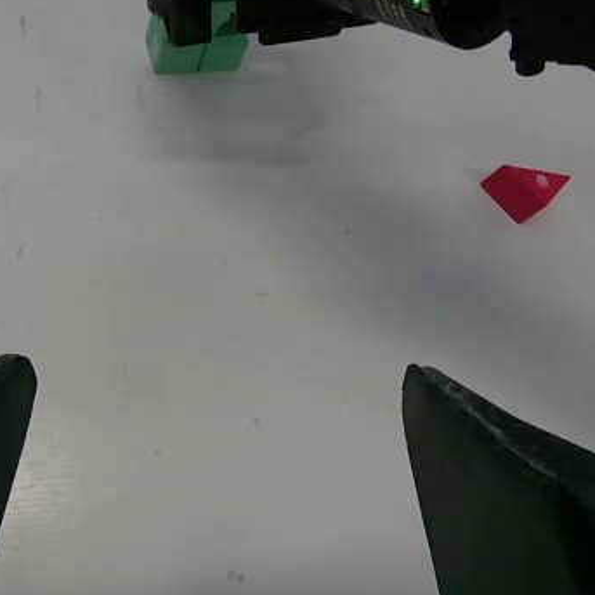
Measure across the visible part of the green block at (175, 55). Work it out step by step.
Physical span ~ 4.0 cm
Opposite edges: (145, 37), (198, 70)
Span in pixels = sqrt((198 - 145)**2 + (70 - 37)**2) = 62 px
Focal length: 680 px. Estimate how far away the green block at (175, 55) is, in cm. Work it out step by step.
Depth = focal length * physical span / span in pixels = 680 * 4.0 / 62 = 43.9 cm
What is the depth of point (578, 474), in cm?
8.4
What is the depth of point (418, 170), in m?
0.488
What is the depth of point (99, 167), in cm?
41.6
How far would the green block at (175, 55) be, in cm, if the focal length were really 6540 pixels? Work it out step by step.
Depth = focal length * physical span / span in pixels = 6540 * 4.0 / 62 = 421.9 cm
